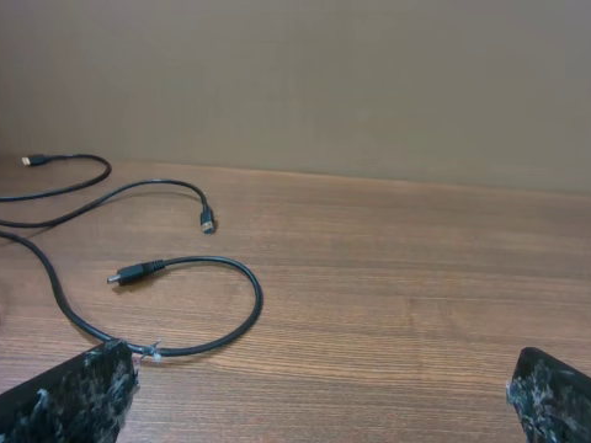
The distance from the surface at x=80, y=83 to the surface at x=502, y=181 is 0.65 m.
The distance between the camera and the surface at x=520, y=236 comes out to 0.48 m.
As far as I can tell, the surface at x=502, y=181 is 0.60 m from the camera.
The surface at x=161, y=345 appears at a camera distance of 0.32 m.
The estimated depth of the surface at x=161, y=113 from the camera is 0.61 m.
